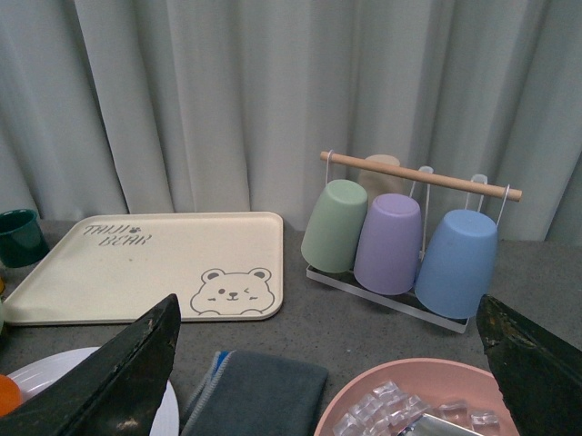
To aim the arm at the plate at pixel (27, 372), jog it 11.3 in to the left and 10.1 in down.
With respect to the gripper tips, the lateral displacement of the cup rack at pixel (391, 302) is 4.9 in to the right.
Projected onto the approach axis, the distance from the fingertips to the plate comes to 6.7 in.
The gripper's remaining advance to be level with the cup rack is 11.5 in.
